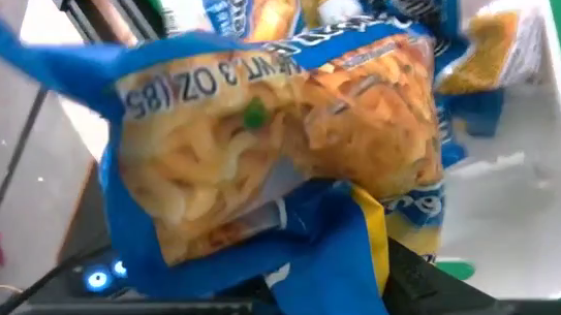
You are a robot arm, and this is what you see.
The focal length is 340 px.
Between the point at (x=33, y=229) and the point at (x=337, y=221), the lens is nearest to the point at (x=337, y=221).
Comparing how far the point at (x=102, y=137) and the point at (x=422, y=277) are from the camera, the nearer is the point at (x=422, y=277).
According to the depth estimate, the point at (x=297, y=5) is 116 millimetres from the camera.
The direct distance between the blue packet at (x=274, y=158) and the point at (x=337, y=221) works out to 19 millimetres.
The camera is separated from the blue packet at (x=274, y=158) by 74 millimetres.
